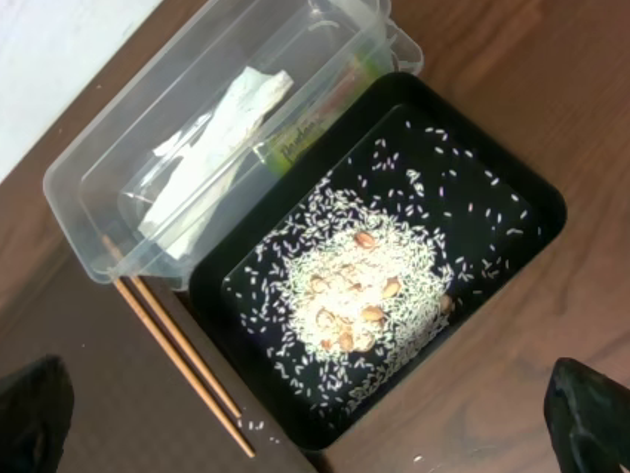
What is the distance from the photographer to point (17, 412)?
7.8 cm

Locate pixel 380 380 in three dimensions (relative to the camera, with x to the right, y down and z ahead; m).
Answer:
(0.052, 0.116, 0.393)

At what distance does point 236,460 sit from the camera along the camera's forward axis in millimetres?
423

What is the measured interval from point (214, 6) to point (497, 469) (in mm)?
455

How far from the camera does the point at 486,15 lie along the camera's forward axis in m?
0.417

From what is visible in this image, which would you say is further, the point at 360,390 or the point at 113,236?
the point at 113,236

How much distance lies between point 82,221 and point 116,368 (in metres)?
0.163

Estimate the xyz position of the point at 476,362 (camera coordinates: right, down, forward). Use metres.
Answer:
(0.123, 0.096, 0.373)

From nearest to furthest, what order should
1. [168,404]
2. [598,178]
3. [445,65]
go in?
[598,178] < [445,65] < [168,404]

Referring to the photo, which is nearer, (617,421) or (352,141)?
(617,421)

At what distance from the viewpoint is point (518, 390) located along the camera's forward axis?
14.21 inches

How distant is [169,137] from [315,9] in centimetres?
19.2

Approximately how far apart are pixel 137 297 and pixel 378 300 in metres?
0.246

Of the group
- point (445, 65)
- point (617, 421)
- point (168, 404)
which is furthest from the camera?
point (168, 404)

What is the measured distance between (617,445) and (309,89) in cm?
33.7

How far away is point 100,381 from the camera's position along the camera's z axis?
484mm

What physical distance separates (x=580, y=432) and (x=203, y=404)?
15.96 inches

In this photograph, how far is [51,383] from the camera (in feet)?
0.289

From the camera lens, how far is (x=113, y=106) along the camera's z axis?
16.59 inches

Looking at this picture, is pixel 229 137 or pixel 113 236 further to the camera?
pixel 229 137

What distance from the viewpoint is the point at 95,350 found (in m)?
0.492

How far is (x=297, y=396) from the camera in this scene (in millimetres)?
414

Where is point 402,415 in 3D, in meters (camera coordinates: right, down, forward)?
(0.069, 0.141, 0.384)
